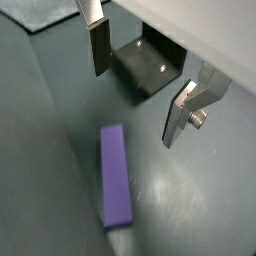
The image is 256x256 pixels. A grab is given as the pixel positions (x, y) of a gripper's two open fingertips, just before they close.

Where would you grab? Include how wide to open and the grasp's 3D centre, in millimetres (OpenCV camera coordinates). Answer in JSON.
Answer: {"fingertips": [[96, 178], [135, 171]], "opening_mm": 54, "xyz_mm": [-13, 48, 213]}

